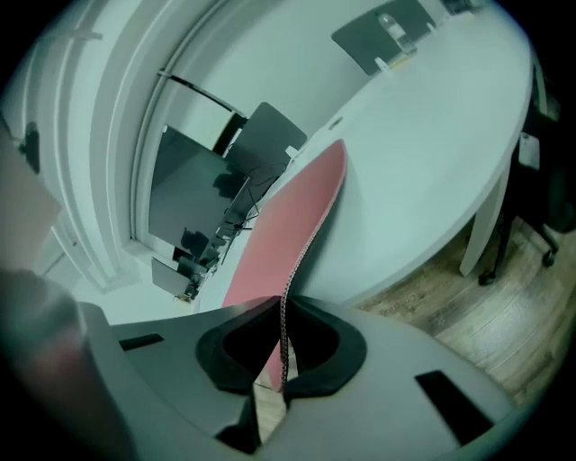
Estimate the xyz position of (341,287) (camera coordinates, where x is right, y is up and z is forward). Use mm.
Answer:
(55, -60, 123)

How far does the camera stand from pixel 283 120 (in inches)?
18.08

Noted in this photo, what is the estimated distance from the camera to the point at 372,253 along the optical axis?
0.116 m

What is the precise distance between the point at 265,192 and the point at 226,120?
0.534 meters

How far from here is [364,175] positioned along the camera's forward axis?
0.176 metres

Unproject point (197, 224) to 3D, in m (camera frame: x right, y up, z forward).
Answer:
(-0.413, 0.012, 0.570)

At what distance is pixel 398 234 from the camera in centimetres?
10.3

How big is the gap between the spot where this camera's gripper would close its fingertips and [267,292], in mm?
115

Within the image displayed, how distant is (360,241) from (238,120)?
913mm

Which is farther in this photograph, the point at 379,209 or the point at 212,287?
the point at 212,287

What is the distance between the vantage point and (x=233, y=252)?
588 millimetres

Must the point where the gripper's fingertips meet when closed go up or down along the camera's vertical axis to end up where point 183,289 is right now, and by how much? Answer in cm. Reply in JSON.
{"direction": "down", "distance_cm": 52.8}

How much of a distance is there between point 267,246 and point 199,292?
3.281ft

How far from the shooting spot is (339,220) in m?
0.175

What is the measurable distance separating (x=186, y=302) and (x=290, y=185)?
1698 millimetres

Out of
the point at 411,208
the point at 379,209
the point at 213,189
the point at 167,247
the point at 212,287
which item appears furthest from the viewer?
the point at 167,247

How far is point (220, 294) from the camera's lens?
443 millimetres

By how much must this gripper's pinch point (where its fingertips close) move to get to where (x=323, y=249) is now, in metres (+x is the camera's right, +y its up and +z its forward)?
(0.055, 0.024, 0.065)

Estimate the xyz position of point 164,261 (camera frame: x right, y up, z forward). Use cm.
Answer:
(-148.2, -41.8, 130.3)

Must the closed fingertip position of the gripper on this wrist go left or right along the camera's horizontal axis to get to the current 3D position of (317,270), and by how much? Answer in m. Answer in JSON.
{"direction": "right", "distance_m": 0.045}

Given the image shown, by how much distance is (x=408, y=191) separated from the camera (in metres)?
0.110

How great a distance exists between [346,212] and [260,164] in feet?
1.640

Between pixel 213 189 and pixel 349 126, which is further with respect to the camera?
pixel 213 189

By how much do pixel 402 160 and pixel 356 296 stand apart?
0.548 ft

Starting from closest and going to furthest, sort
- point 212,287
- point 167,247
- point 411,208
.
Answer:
point 411,208, point 212,287, point 167,247

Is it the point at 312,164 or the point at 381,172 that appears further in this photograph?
the point at 312,164

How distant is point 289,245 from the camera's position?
0.759ft
